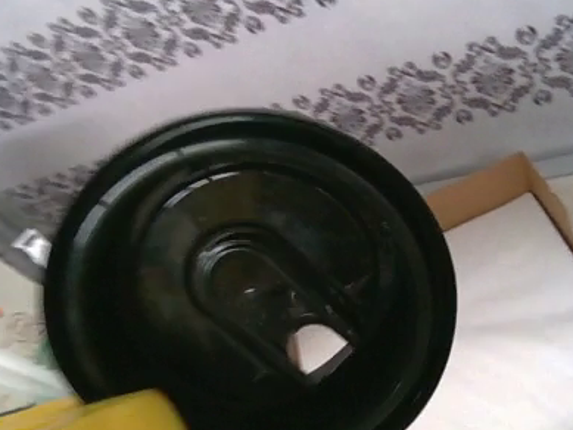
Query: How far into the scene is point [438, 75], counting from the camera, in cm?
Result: 44.1 cm
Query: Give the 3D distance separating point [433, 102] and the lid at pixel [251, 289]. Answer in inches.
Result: 13.9 in
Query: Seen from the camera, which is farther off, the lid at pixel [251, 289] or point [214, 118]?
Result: The lid at pixel [251, 289]
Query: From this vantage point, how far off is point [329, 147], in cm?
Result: 12.9 cm
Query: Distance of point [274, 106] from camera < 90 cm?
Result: Yep
